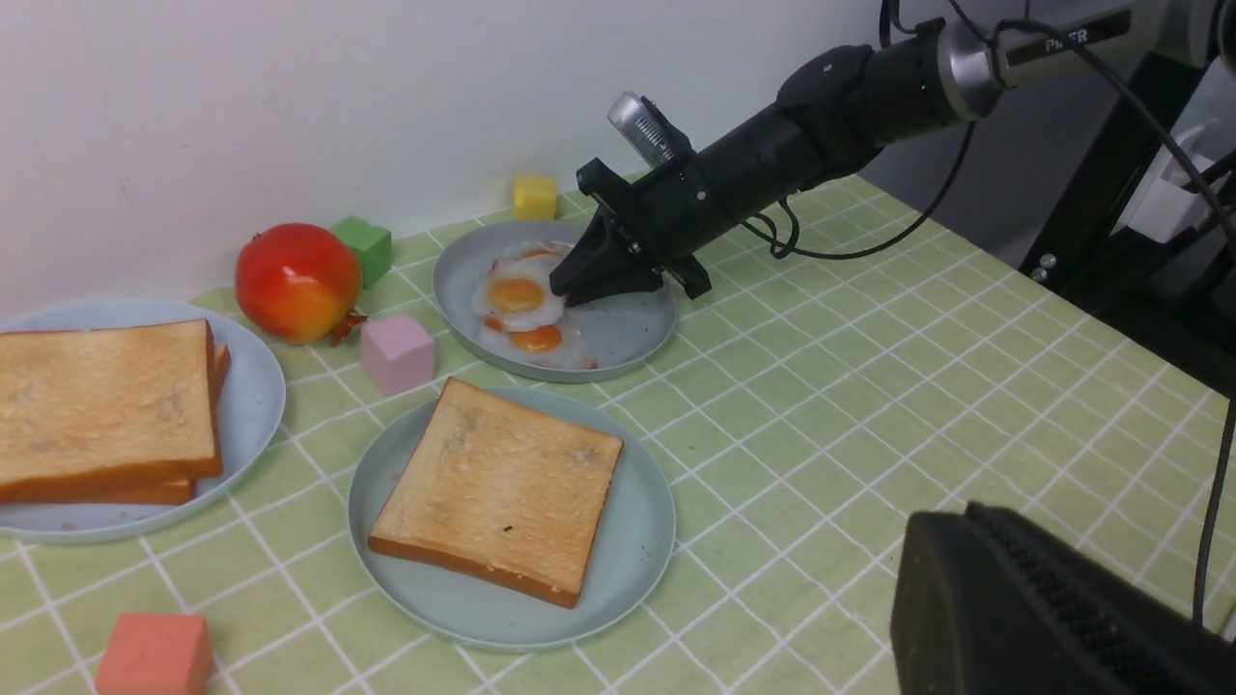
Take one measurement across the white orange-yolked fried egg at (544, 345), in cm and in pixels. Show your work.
Actual span ≈ 8.2 cm
Edges: (482, 345), (587, 345)
Span in the image = 587 − 482 = 105 px
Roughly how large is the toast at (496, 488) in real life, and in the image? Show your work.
Actual span ≈ 11.4 cm
Edges: (407, 463), (599, 518)
Span in the image = √((599 − 407)² + (518 − 463)²) = 200 px
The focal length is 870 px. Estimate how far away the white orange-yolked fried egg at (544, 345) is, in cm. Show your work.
Depth = focal length × actual span ÷ span in the image = 870 × 8.2 ÷ 105 = 67.9 cm
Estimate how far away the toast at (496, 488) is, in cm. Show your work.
Depth = focal length × actual span ÷ span in the image = 870 × 11.4 ÷ 200 = 49.6 cm
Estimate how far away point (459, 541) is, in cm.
47.8
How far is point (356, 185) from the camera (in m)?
0.658
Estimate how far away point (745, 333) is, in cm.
75.3
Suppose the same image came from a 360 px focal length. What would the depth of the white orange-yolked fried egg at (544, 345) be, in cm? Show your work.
Depth = focal length × actual span ÷ span in the image = 360 × 8.2 ÷ 105 = 28.1 cm
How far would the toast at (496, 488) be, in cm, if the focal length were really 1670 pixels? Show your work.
Depth = focal length × actual span ÷ span in the image = 1670 × 11.4 ÷ 200 = 95.2 cm
